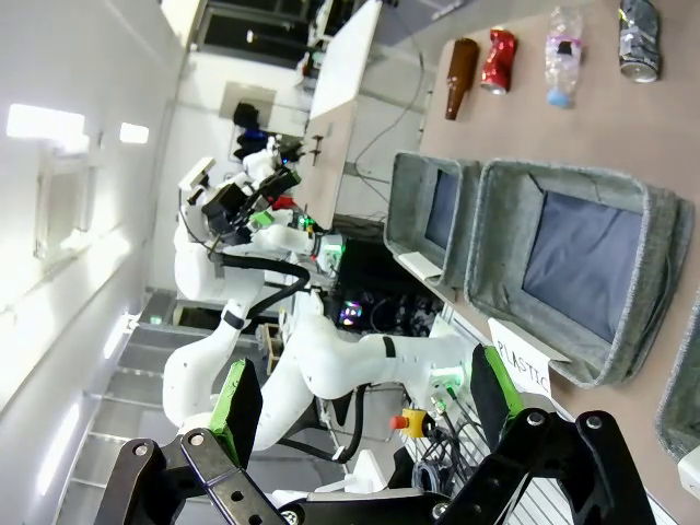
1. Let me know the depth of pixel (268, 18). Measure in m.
4.86 metres
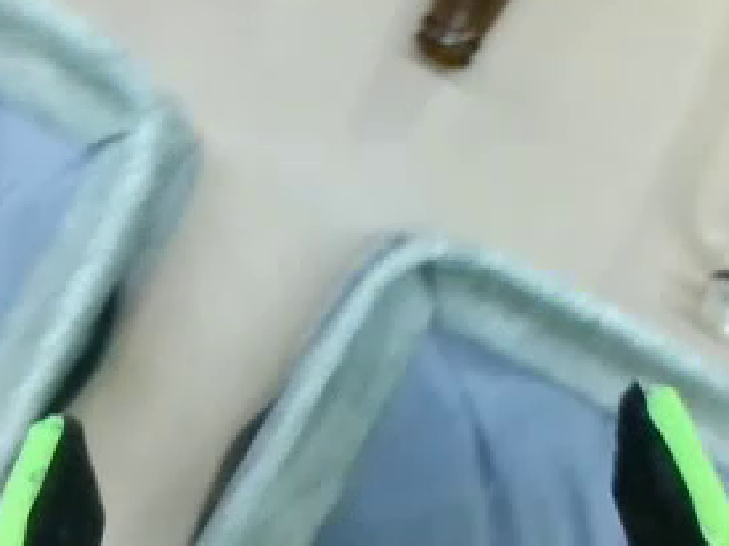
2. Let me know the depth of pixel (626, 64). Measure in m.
0.41 metres
